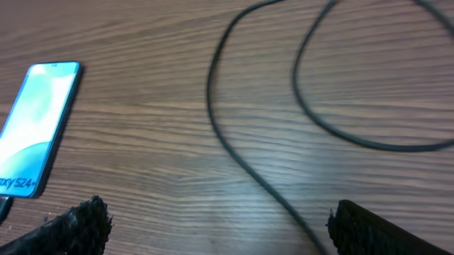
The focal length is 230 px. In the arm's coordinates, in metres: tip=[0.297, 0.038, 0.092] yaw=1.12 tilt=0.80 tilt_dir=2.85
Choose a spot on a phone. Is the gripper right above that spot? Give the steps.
Phone: pixel (32, 132)
Going straight down, the gripper lands at: (245, 211)
Gap right in the picture ≈ -0.230 m
Gap up in the picture ≈ 0.079 m
Picture right, in the arm's axes = (cos(yaw), sin(yaw)) = (cos(1.12), sin(1.12)) = (0.436, 0.900)
Picture up, in the arm's axes = (-sin(yaw), cos(yaw)) = (-0.900, 0.436)
Move = gap right * picture right + gap up * picture up = -0.230 * (0.436, 0.900) + 0.079 * (-0.900, 0.436) = (-0.171, -0.173) m
Target = tip + move = (0.297, 0.038) + (-0.171, -0.173) = (0.126, -0.135) m
Distance to move = sqrt((-0.171)^2 + (-0.173)^2) = 0.243 m
Lined up (within 0.02 m)? 0.243 >= 0.02, so no
